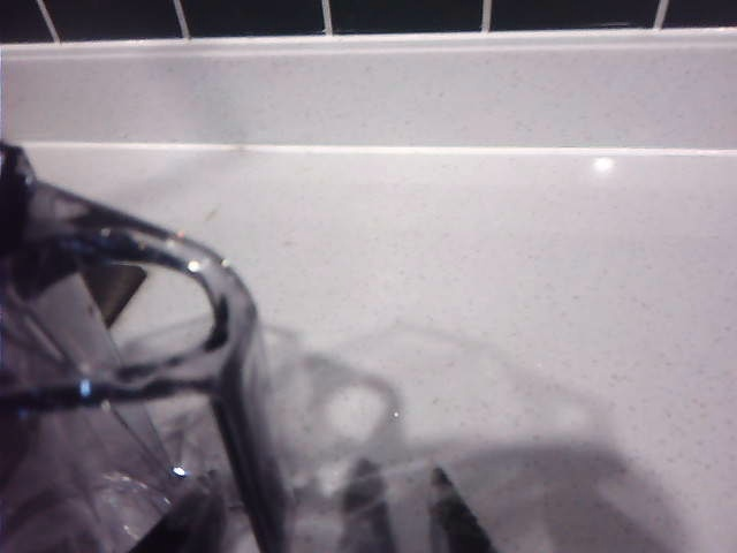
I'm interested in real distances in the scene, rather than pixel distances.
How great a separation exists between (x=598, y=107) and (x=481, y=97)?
0.056 meters

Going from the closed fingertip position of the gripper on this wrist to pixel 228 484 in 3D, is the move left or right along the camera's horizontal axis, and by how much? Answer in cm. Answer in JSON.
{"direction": "left", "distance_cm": 3.2}

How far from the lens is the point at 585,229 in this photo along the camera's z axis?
223mm

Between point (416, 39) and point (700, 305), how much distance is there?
0.172m

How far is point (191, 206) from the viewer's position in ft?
0.847

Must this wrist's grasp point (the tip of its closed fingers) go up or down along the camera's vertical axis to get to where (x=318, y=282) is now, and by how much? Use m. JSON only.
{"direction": "up", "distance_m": 0.034}

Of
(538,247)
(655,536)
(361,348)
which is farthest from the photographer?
(538,247)

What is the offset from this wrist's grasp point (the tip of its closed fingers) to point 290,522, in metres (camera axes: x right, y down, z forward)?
(-0.013, 0.027, 0.041)

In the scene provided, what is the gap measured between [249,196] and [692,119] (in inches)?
8.59

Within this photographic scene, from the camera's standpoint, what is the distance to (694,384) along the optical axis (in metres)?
0.160

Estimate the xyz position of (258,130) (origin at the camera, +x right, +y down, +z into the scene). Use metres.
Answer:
(-0.065, -0.080, 0.293)

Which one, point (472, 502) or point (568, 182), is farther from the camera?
point (568, 182)

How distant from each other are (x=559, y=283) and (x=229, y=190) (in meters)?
0.167

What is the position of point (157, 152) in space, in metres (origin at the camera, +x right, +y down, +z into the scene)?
(-0.126, -0.071, 0.305)

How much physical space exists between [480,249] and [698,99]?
5.19 inches

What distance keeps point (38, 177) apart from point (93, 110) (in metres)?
0.049

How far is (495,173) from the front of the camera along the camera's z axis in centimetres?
26.3

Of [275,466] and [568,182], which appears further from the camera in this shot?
[568,182]

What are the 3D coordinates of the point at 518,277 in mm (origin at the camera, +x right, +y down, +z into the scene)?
(56, 1, 203)

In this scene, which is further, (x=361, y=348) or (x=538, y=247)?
(x=538, y=247)

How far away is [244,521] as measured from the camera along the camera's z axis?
0.138 m

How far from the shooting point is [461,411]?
159 mm

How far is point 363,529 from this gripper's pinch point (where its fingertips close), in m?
0.048

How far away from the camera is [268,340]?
0.612ft

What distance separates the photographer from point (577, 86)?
251 millimetres

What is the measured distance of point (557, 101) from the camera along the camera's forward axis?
0.842 feet

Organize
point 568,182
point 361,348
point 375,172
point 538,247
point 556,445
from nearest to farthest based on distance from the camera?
1. point 556,445
2. point 361,348
3. point 538,247
4. point 568,182
5. point 375,172
